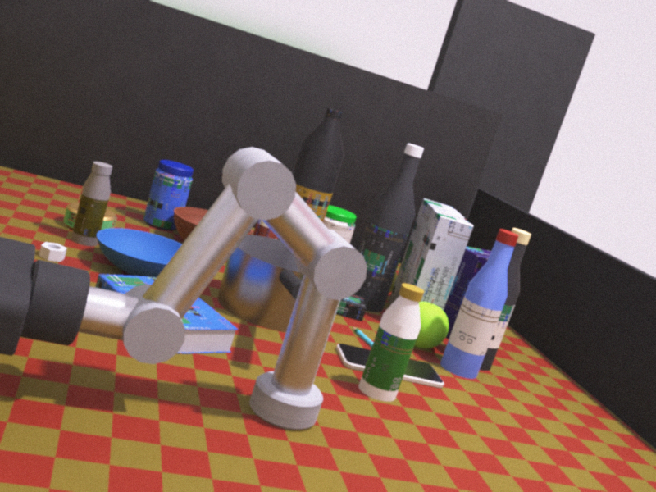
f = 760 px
Distance of the bottle at pixel (393, 345) relative to pixel (354, 298)? A rough figure will do. Spell it out.
Answer: Thirty-five centimetres.
Distance of the box at pixel (434, 252) relative to the nut at pixel (52, 252)? A rough figure will do. Spell it out.
Answer: Sixty centimetres.
Distance of pixel (151, 266) relative to pixel (261, 429)? A rough figure will do. Spell it out.
Answer: Forty centimetres.
Distance of pixel (154, 64) relative to pixel (517, 310)? A rough figure will do. Spell it out.
Answer: Ninety-two centimetres.
Distance of pixel (71, 316) relative to pixel (395, 312)? A rough figure will do. Spell it out.
Answer: Forty-two centimetres.
camera to pixel (71, 316) distance pls
A rough figure will do. Spell it out.
Answer: Seventy centimetres.
Tell me the distance between the camera and the nut at pixel (52, 252). A rough figure will do. Spell it out.
Answer: One hundred eleven centimetres.
